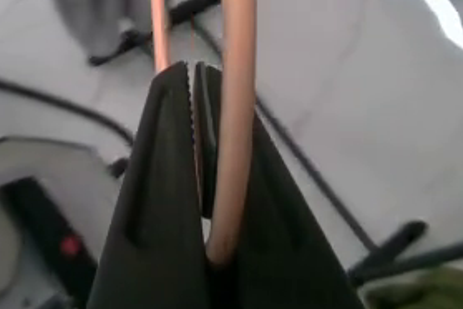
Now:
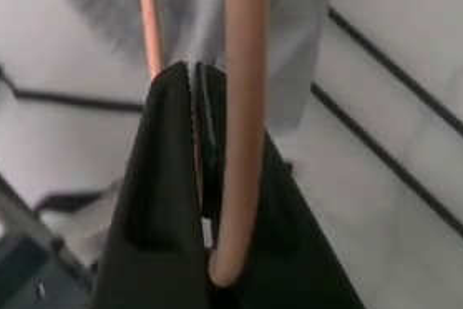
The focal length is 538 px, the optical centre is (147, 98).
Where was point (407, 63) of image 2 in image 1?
[268, 99]
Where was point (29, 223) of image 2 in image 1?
out of view
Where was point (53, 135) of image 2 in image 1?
out of view
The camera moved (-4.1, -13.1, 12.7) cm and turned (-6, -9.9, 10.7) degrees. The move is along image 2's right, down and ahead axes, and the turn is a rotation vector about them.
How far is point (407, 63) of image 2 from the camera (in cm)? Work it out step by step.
Match in image 1: (268, 99)
Lens distortion: small
Corrected for the turn = (268, 99) rotated by (6, 9.9, -10.7) degrees = (364, 8)
Disparity in y = 8 - 63 = -55 px
Pixels from centre = 8 - 98 = -90 px
Depth = (focal length * move down - pixels from centre * move ahead) / disparity = (538 * (-13.1) - (-90) * 12.7) / (-55) = (-7047.8 - (-1143)) / (-55) = -5904.8 / (-55) = 107.4 cm
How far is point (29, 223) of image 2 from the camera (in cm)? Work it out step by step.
Match in image 1: out of view, so can't triangulate
Depth by eye ≈ 40.8 cm
